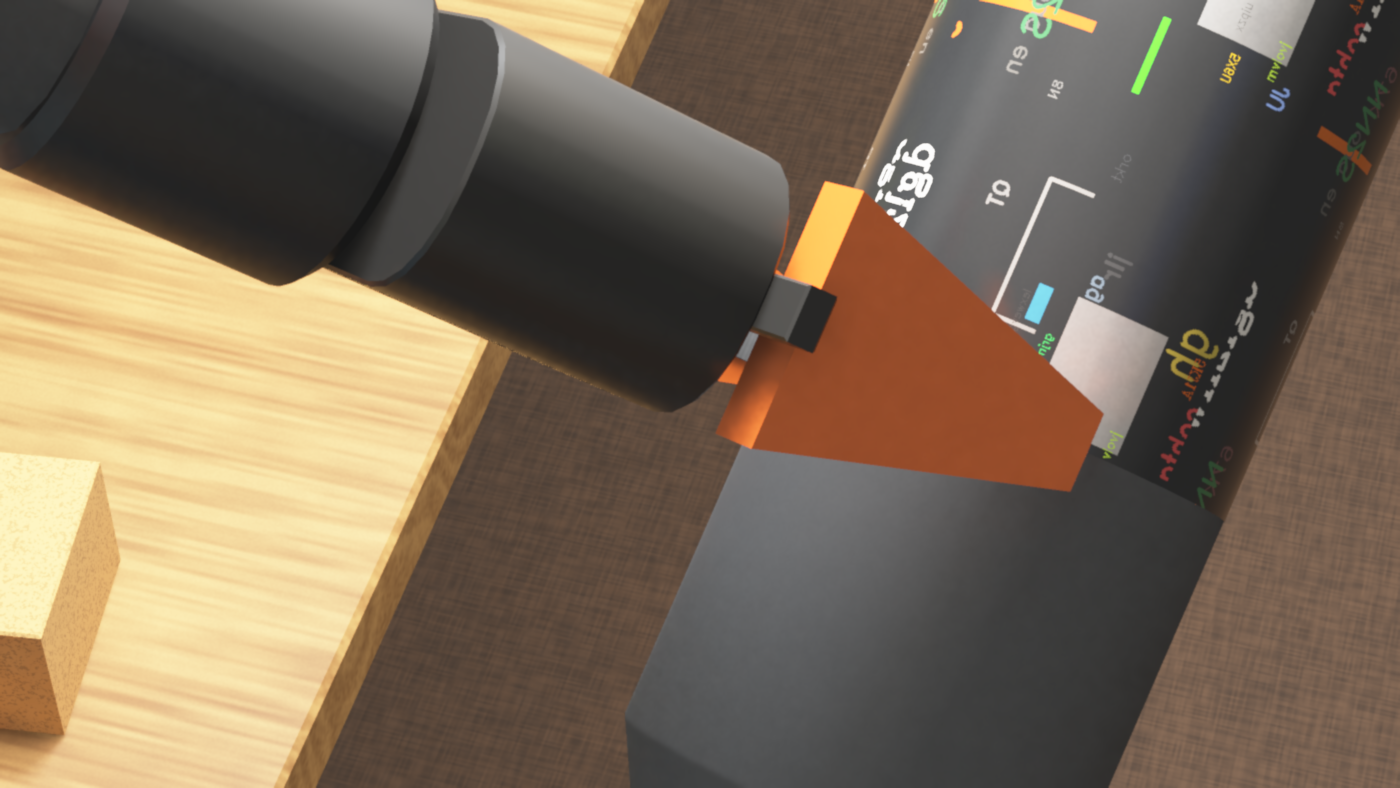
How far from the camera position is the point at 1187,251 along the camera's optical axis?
0.579m

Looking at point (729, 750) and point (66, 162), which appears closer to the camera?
point (66, 162)

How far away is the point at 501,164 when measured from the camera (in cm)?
51.1

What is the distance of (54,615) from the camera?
35.09 inches

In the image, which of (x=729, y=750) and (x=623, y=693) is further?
(x=623, y=693)

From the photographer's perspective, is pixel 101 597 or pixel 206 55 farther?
pixel 101 597

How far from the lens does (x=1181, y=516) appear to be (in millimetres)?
591

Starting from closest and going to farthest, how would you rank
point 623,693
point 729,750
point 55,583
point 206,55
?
point 206,55 < point 729,750 < point 55,583 < point 623,693

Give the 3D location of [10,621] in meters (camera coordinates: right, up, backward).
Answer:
(-0.184, -0.061, -0.884)

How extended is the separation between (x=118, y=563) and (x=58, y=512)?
0.154 feet

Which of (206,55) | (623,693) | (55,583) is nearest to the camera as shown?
(206,55)

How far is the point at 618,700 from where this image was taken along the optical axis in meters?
1.906

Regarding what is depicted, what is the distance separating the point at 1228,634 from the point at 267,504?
106.7 cm

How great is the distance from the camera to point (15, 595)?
2.918 ft

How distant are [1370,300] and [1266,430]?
13.6cm

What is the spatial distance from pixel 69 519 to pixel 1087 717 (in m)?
0.400

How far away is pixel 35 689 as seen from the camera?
2.947ft

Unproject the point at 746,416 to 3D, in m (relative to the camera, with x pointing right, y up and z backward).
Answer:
(0.008, -0.004, -0.538)

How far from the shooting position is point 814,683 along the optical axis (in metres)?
0.579

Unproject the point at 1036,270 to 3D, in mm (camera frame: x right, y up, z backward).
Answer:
(59, 22, -578)

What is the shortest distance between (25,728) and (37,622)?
44 millimetres

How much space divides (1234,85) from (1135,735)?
1.342 meters

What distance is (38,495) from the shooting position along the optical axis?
913 millimetres
